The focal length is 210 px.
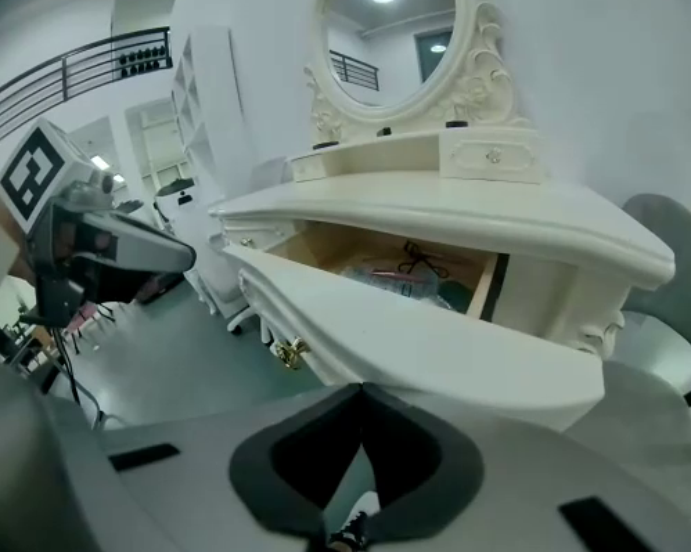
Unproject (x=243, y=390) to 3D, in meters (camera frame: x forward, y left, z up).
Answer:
(0.871, 0.497, -0.542)

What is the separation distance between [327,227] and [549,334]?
39.0 cm

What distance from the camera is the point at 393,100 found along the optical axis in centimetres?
48.5

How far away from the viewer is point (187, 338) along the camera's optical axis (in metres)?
1.27

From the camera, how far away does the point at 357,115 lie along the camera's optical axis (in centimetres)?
55.5

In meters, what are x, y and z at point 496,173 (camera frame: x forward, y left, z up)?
(0.255, -0.226, 0.159)

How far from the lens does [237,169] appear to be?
1144 millimetres

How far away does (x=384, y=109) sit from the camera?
50.0cm

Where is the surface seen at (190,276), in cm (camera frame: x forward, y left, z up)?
(126.0, 105.8, 0.8)

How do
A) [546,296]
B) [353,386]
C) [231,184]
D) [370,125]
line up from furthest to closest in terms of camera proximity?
[231,184] → [370,125] → [546,296] → [353,386]

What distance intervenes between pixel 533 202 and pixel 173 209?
9.104 feet

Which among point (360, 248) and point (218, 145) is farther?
point (218, 145)

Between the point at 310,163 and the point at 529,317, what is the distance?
69.1 cm

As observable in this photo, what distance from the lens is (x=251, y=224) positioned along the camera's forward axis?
1.579ft

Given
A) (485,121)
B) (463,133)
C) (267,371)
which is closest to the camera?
(463,133)

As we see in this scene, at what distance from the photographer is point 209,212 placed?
637 mm

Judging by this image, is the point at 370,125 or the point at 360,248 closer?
the point at 360,248

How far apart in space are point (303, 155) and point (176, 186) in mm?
2187

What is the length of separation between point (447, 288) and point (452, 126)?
0.36 m

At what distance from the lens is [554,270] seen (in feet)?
0.47

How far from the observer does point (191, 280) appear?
1.28 meters

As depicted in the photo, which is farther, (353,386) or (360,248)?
(360,248)

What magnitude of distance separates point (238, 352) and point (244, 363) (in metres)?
0.10
